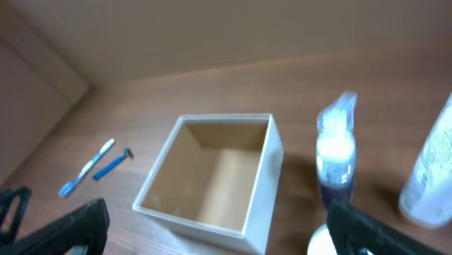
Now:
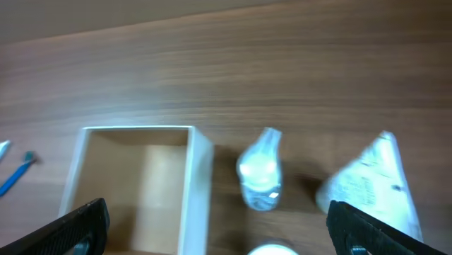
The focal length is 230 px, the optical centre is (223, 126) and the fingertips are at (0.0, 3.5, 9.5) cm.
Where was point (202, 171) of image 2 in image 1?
[273, 165]
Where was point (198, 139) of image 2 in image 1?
[274, 131]
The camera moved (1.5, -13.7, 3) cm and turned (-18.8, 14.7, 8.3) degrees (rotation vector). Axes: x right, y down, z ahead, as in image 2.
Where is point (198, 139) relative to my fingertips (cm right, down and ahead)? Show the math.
Match in image 1: (274, 131)
Lens distortion: small
Without the rotation = (274, 131) rotated by (18.8, -14.7, -8.3) degrees = (209, 50)
Shift in y = 50 - 139 = -89 px
Pixels from centre = 50 - 126 = -76 px
Depth = (focal length * move down - pixels from centre * move ahead) / shift = (230 * (-13.7) - (-76) * 3) / (-89) = (-3151 - (-228)) / (-89) = -2923 / (-89) = 32.8 cm
Right of the camera = (x - centre x) * depth / focal length = (198 - 223) * 32.8 / 230 = -3.6 cm
Down from the camera = (y - centre y) * depth / focal length = (139 - 126) * 32.8 / 230 = 1.9 cm
Offset = (right, down, depth) - fingertips = (-3.6, 1.9, 32.8) - (0.0, 3.5, 9.5) = (-3.6, -1.6, 23.3) cm
Would closing now pinch that exact spot? no
